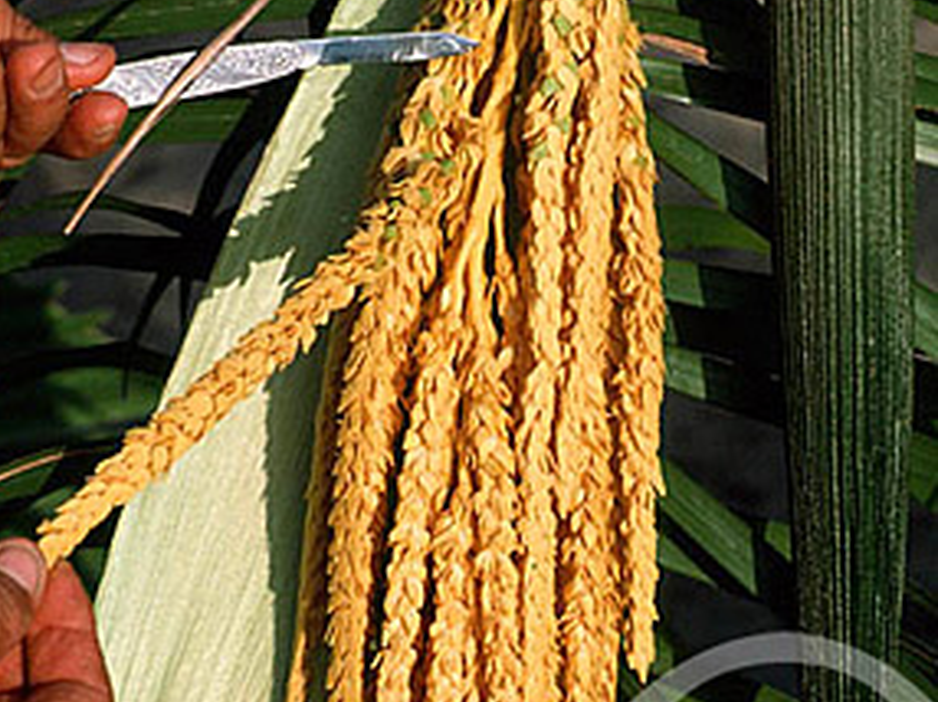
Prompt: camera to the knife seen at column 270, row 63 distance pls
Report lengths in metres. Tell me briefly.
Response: Around 0.677 metres.

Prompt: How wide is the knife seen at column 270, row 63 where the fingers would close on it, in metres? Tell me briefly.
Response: Probably around 0.010 metres.

